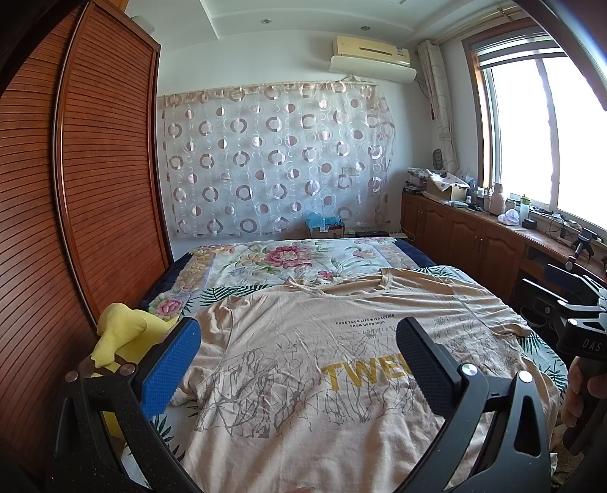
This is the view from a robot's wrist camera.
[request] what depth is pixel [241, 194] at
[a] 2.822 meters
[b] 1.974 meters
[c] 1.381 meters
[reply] b
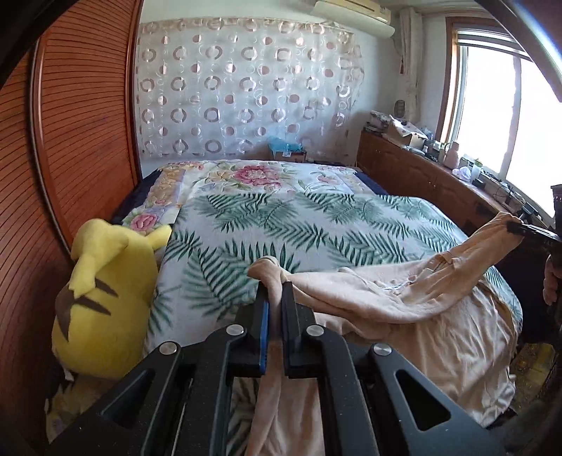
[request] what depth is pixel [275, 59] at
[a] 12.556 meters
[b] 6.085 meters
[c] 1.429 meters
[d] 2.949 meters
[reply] c
